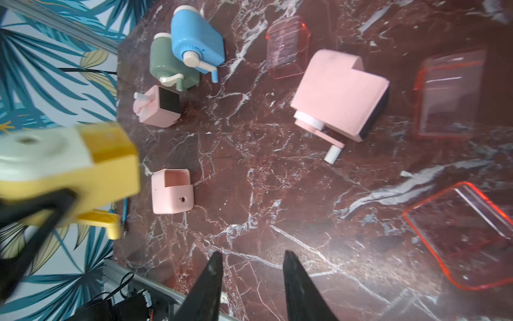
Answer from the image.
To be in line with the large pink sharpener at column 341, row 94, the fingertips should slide 3.2 inches right.
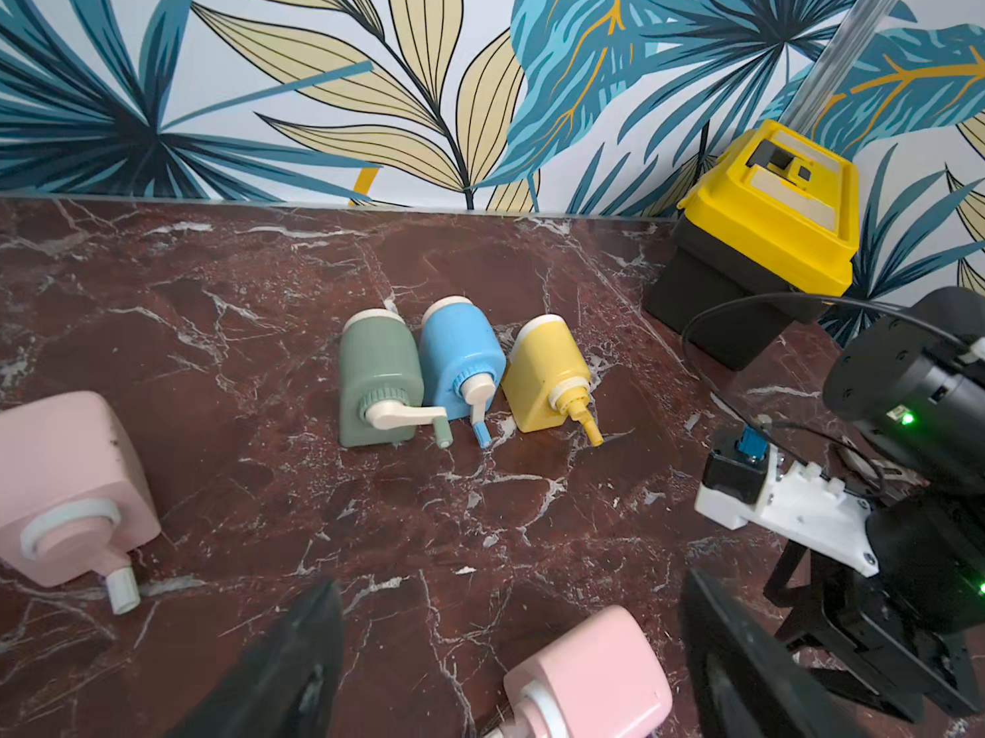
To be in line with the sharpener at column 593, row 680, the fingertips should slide 1.6 inches right.
